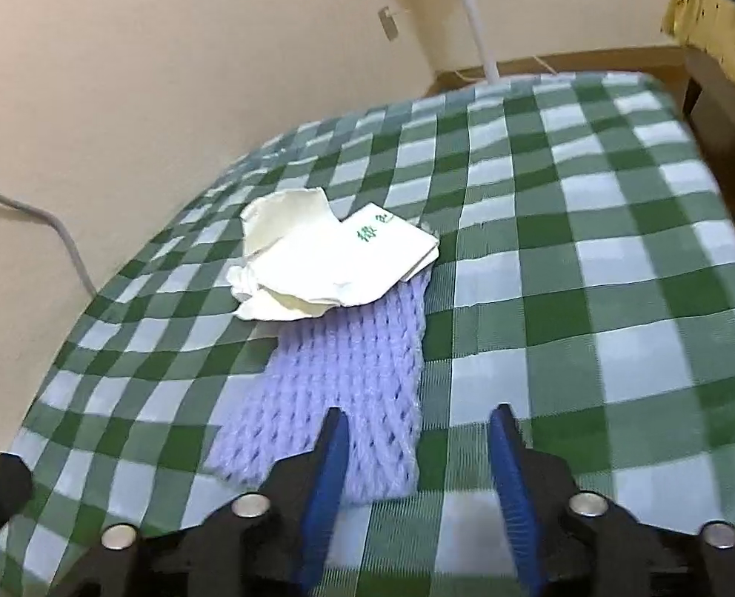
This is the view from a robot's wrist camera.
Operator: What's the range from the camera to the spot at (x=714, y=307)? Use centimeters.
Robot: 14.0
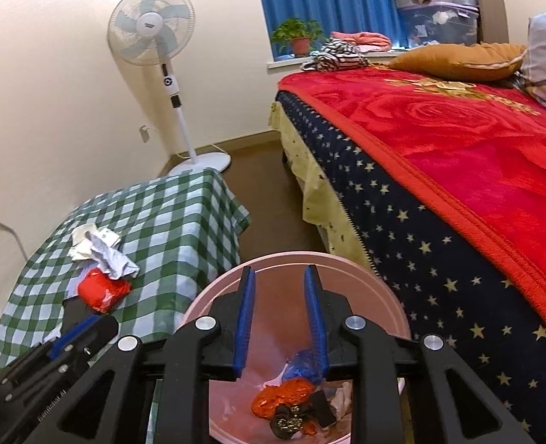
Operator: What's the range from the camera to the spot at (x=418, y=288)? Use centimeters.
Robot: 19.6
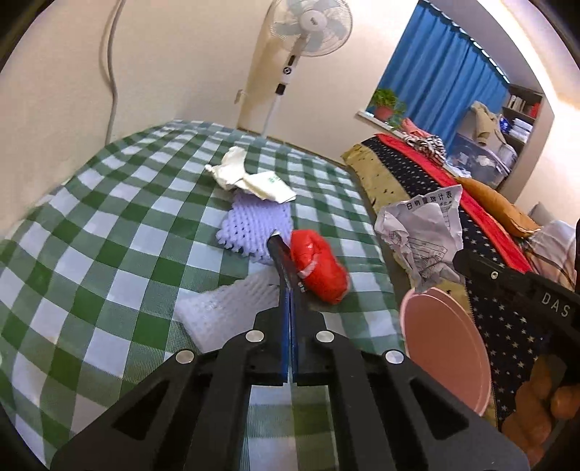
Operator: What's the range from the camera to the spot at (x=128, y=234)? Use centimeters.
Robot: 17.7
